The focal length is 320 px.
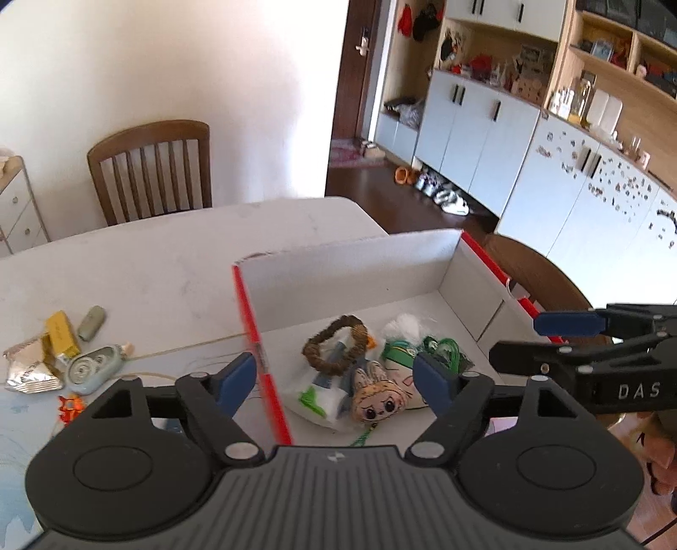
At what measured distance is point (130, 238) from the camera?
0.460 meters

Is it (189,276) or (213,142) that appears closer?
(189,276)

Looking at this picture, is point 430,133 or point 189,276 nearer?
point 189,276

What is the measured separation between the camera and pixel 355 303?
396mm

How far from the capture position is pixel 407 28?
2.131 meters

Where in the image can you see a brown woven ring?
(334, 345)

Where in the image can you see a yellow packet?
(61,332)

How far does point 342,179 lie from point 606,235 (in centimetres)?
190.8

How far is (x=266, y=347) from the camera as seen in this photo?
34.8 cm

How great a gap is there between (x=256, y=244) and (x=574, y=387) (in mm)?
455

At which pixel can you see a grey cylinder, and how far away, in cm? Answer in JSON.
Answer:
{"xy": [91, 322], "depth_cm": 31.5}

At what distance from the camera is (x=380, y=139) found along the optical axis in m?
2.848

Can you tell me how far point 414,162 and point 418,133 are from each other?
10.22 inches

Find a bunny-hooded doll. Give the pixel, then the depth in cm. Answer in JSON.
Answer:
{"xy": [374, 400], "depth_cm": 27.4}

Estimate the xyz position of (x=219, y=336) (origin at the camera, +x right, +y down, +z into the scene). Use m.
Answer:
(-0.137, 0.065, 0.355)

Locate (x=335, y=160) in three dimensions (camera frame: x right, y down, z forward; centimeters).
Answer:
(0.0, -106.3, 262.8)

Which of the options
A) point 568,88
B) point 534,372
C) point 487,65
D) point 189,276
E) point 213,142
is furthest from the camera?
point 487,65

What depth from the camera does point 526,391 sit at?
7.9 cm

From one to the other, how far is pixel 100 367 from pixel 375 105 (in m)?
3.064

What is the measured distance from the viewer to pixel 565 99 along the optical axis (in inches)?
49.35

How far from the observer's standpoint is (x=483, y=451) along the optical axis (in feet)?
0.182

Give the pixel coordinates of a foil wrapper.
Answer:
(29, 367)
